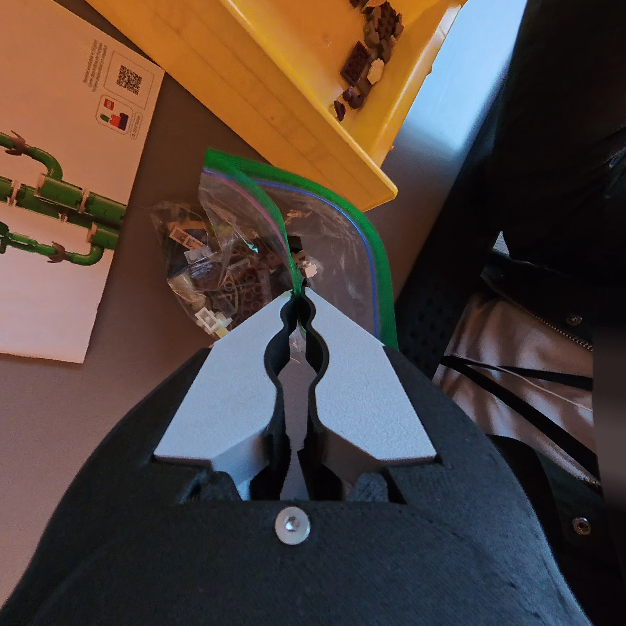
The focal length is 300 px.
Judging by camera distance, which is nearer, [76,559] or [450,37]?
[76,559]

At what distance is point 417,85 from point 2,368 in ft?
1.155

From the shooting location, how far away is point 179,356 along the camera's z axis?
224 millimetres

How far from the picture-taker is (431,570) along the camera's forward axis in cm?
4.5

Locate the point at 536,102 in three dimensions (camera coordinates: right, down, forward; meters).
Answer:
(0.181, -0.171, 0.255)

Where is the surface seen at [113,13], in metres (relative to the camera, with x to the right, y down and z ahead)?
(-0.111, -0.166, 0.163)

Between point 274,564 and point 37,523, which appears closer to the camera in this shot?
point 274,564

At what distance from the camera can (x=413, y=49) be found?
252 millimetres

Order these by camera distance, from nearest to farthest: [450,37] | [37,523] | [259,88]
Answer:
[259,88] < [37,523] < [450,37]

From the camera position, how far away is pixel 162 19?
0.148m

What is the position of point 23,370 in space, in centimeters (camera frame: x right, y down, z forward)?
(-17.8, 3.5, 17.5)

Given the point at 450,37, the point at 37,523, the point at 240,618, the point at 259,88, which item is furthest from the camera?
the point at 450,37

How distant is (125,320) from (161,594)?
0.196m

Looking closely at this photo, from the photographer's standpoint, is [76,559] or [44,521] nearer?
[76,559]

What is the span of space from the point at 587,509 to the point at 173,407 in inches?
12.83

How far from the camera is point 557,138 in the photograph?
0.274m

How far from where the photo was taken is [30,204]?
166mm

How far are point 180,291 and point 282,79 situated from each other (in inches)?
5.09

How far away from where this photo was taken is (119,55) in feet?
0.584

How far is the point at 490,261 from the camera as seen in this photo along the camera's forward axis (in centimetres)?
41.3

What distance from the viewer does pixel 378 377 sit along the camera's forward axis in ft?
0.279

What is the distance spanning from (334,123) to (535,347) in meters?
0.330

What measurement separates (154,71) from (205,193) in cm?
11.7
